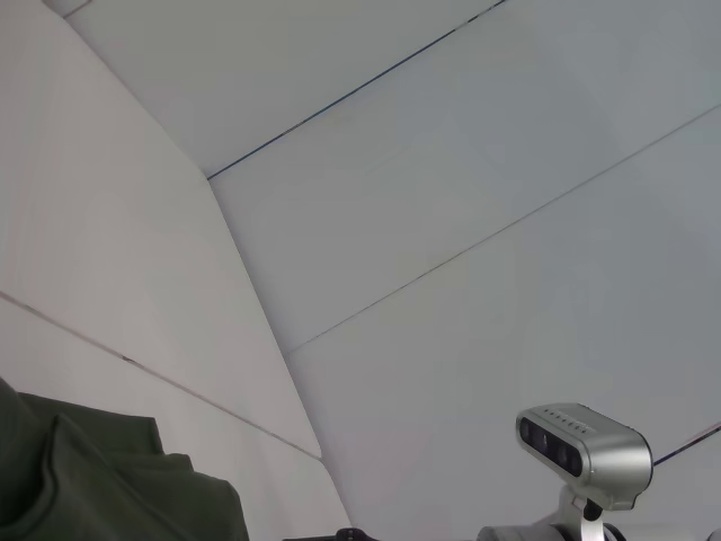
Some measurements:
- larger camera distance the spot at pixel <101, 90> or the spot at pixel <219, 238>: the spot at pixel <219, 238>
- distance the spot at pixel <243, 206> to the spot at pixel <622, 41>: 68.0 centimetres
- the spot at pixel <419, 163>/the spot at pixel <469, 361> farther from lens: the spot at pixel <419, 163>
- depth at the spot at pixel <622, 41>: 111.4 centimetres
